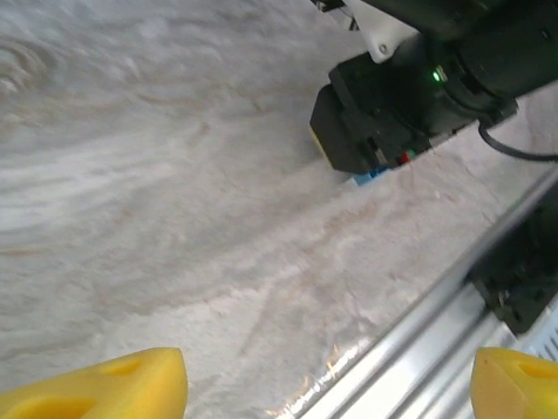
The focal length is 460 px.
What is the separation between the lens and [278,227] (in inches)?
13.23

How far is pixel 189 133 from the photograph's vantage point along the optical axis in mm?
337

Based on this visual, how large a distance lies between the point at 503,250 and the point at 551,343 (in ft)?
0.303

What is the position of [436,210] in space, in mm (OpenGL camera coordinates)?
(136, -1, -387)

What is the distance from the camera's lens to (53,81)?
318 millimetres

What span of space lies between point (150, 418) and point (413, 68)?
206mm

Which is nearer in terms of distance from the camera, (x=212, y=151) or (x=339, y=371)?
(x=339, y=371)

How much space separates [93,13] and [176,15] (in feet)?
0.196

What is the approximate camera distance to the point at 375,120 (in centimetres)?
24.8

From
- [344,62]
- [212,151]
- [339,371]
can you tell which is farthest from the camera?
[212,151]

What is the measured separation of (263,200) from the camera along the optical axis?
33.9 centimetres

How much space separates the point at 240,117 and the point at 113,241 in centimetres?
12.9

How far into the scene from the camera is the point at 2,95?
305 millimetres

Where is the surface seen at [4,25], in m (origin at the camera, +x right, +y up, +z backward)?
(-0.183, 0.123, -0.320)

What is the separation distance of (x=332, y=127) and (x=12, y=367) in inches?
8.82

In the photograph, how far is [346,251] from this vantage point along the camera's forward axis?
34.7 centimetres

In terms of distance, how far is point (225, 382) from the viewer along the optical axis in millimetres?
292

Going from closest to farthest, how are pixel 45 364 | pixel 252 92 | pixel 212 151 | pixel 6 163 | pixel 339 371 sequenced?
pixel 45 364
pixel 6 163
pixel 339 371
pixel 212 151
pixel 252 92

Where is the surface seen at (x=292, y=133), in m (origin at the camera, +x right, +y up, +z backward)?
(0.011, 0.061, -0.365)

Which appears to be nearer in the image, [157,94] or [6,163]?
[6,163]

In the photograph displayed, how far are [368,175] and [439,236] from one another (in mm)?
100

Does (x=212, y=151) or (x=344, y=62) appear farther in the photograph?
(x=212, y=151)

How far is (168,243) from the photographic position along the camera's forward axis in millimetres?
308
